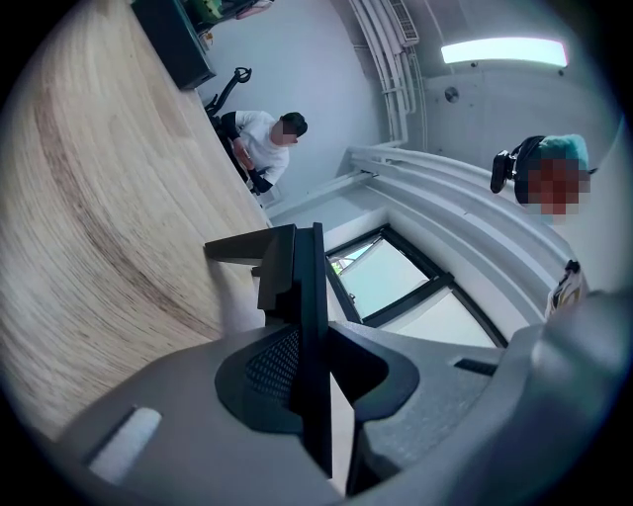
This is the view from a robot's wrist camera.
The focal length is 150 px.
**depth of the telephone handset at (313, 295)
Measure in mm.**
I'd estimate 102 millimetres.

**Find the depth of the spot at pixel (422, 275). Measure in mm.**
Depth: 1249 millimetres.

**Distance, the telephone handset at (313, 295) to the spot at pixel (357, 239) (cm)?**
About 164.9 centimetres apart.

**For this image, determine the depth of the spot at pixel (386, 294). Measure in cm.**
135.7 centimetres from the camera.

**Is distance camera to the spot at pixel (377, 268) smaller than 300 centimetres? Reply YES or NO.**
YES

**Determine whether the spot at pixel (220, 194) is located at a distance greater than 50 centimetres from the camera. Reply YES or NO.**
NO

